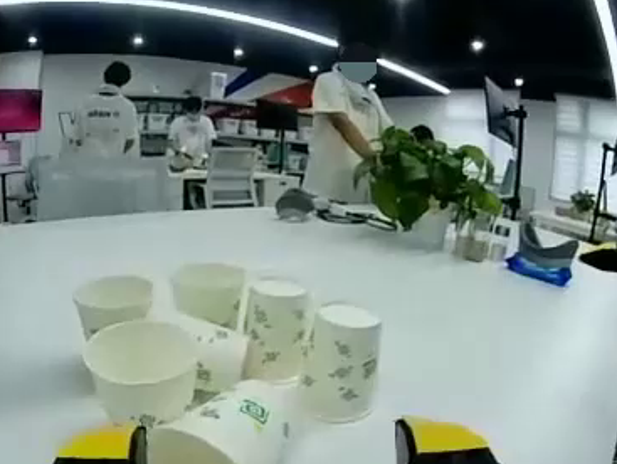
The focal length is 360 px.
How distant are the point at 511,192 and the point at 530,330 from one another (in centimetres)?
196.6

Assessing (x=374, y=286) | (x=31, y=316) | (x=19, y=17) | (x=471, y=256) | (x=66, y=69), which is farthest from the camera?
(x=66, y=69)

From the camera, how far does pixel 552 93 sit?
4378 millimetres

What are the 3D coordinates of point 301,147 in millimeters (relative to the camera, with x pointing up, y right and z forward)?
(1449, -98, 5958)

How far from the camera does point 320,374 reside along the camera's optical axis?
257mm

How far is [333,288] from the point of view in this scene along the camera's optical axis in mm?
558

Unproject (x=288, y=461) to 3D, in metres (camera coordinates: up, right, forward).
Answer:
(-0.159, -0.010, 0.210)

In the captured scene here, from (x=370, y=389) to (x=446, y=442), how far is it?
0.188 meters

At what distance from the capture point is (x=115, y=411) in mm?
161

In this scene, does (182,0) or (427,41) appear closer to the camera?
(182,0)

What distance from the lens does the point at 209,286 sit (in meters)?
0.300

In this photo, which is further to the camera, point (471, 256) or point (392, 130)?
point (392, 130)

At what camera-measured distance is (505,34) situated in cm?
347.5

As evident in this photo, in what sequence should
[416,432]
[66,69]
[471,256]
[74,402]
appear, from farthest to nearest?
[66,69]
[471,256]
[74,402]
[416,432]

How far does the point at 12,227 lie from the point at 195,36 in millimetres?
4734

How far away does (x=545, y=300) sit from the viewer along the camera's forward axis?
58.3 cm

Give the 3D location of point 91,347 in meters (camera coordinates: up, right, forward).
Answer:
(-0.070, -0.133, 0.182)

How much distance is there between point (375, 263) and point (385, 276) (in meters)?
0.082

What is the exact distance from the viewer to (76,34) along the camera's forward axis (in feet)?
11.642

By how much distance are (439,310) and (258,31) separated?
5.132 metres

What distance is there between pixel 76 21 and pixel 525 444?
517.6 centimetres

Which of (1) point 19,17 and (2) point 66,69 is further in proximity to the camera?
(2) point 66,69

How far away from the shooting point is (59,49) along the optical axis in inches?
142.88
